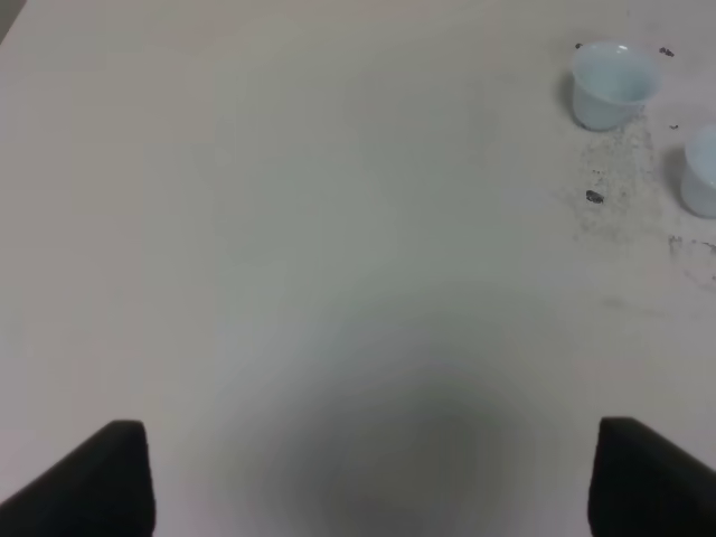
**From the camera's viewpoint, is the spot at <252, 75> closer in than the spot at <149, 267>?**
no

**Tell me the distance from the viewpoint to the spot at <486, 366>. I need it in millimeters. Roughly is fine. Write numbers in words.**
three hundred seventy-three millimetres

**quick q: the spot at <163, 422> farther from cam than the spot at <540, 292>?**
no

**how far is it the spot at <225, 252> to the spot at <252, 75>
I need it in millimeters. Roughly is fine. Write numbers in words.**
one hundred fifty millimetres

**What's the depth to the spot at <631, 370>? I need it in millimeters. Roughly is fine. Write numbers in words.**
three hundred seventy-six millimetres

